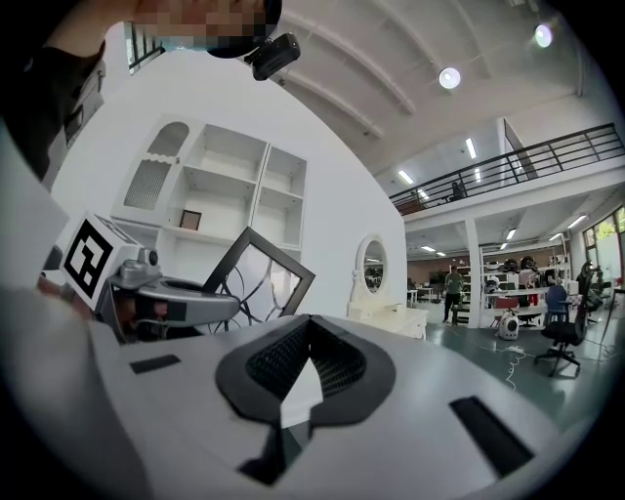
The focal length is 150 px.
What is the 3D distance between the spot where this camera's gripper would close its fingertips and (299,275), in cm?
8.7

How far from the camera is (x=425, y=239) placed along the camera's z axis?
4253 mm

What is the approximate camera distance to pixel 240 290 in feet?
0.519

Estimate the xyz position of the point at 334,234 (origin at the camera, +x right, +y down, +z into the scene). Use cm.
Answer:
(18.8, -10.4, 126.8)

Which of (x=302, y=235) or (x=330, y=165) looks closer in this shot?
(x=302, y=235)

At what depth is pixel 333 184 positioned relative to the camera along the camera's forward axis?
134.1cm

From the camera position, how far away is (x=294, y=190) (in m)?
1.009

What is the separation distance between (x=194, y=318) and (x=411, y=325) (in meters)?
1.494

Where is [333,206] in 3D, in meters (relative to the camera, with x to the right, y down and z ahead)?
(0.188, -0.364, 1.301)

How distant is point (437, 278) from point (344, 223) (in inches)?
258.33

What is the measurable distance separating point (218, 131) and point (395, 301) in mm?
2287

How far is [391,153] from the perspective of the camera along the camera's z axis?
3.953m

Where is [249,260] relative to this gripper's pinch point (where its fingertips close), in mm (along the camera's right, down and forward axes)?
(-68, -37, 61)

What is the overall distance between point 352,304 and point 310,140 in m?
1.601

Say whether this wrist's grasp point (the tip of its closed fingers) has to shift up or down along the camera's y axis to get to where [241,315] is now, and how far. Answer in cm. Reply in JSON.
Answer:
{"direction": "down", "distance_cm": 2.8}

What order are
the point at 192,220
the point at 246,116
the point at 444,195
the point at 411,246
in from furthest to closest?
the point at 411,246 > the point at 444,195 > the point at 246,116 > the point at 192,220

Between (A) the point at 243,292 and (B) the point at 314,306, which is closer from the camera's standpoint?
(A) the point at 243,292

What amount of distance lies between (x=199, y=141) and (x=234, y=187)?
350 mm

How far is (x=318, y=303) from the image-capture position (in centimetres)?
111.5

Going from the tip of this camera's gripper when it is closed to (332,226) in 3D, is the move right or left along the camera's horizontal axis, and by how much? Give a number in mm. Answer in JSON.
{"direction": "right", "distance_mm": 179}

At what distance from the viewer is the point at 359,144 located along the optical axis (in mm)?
4148

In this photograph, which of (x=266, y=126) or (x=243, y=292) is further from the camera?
(x=266, y=126)

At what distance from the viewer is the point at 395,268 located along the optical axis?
1.749 m

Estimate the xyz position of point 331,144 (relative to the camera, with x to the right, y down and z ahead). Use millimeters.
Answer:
(208, -1136, 1435)

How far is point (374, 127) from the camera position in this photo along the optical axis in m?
3.751

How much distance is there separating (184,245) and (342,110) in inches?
200.71

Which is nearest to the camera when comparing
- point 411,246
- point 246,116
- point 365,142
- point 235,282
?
point 235,282
